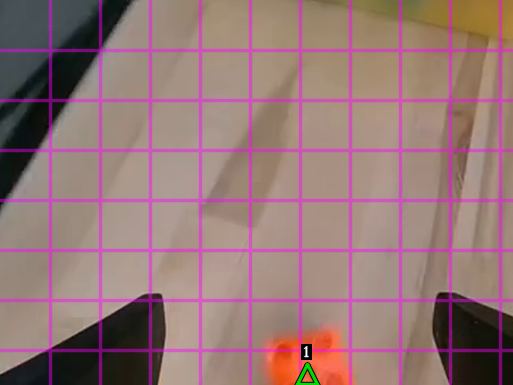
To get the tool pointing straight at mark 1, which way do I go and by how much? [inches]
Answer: 0 inches to the right, 2 inches down
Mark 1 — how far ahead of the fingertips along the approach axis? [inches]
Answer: 2 inches
